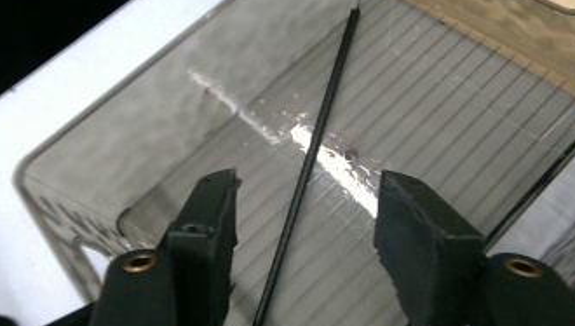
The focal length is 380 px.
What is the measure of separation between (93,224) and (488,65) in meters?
0.243

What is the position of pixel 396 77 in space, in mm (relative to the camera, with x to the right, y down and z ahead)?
(67, -53, 239)

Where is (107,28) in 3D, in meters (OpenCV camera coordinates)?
(-0.145, -0.108, 0.299)

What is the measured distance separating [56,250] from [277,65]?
0.544 ft

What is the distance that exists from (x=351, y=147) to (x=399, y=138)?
0.092 ft

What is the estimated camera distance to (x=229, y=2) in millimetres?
187

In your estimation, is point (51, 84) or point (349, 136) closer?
point (349, 136)

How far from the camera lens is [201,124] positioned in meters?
0.228

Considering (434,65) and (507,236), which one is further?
(434,65)

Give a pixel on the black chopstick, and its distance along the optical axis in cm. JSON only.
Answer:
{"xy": [305, 171], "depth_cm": 21.8}

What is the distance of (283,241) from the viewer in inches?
7.98

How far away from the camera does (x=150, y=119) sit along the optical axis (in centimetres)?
19.8

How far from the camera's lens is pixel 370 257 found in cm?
19.4

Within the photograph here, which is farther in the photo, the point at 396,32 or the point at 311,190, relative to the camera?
the point at 396,32

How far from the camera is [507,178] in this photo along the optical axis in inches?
7.92

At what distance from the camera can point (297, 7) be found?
0.740ft

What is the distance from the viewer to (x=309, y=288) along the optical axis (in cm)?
19.2

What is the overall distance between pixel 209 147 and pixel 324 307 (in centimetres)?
11.7
